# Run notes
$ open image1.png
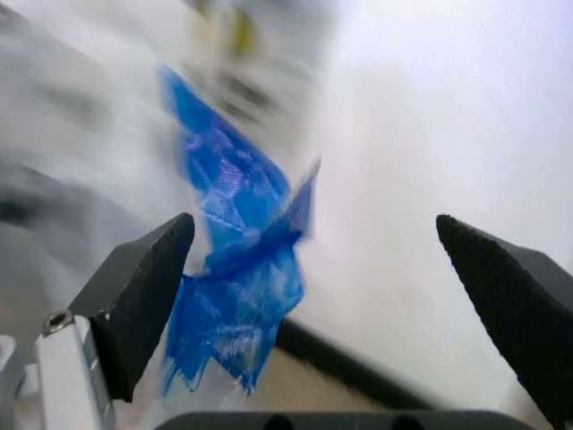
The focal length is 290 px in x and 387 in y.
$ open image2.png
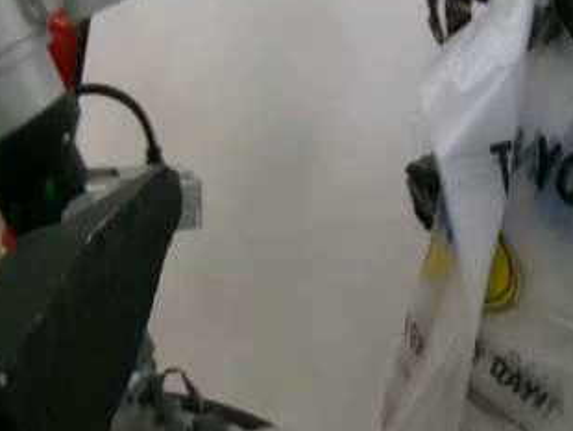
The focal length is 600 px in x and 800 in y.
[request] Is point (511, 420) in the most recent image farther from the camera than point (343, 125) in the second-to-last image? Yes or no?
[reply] Yes.
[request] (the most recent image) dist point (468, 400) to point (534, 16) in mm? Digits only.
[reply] 256
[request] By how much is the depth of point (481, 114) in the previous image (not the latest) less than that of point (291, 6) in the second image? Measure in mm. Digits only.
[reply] 327
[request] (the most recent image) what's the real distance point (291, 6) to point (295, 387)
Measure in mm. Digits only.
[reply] 325
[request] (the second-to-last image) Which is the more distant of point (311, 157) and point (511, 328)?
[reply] point (311, 157)
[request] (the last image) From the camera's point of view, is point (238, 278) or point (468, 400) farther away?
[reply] point (238, 278)
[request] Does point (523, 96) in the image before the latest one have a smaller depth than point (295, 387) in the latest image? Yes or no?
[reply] Yes.
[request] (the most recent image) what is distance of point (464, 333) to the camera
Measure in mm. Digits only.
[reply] 411
